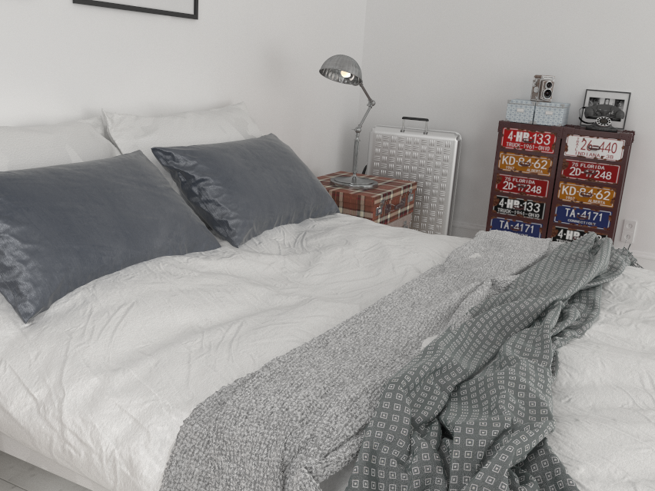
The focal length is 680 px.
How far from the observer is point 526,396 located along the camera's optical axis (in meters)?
1.36

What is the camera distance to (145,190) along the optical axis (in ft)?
7.12

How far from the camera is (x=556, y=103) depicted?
407 centimetres

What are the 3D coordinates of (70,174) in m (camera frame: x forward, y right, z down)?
(2.01, -0.76, -0.21)

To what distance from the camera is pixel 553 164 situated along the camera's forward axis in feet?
13.3

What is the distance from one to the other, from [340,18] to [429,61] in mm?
658

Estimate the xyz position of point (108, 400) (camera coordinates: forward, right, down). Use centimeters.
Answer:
(148, -47, 34)

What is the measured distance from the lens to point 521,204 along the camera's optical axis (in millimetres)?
4193

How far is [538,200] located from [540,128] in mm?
429

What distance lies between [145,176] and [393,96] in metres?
2.82

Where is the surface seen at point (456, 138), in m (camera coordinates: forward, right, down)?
(4.34, 0.82, -0.68)

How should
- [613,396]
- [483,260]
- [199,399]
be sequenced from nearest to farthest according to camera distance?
[199,399] < [613,396] < [483,260]

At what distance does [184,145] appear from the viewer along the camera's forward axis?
269 cm

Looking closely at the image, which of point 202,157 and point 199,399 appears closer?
point 199,399

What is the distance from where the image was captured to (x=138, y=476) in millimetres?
1391

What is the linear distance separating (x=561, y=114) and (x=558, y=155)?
0.80 ft

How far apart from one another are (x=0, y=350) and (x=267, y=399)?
73 centimetres

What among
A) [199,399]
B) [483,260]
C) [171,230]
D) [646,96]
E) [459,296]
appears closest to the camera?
[199,399]

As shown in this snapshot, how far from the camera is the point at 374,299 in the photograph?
213 centimetres

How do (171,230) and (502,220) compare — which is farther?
(502,220)

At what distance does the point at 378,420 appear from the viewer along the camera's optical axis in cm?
125

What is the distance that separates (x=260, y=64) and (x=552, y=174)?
1.84 meters

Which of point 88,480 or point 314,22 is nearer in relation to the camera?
point 88,480
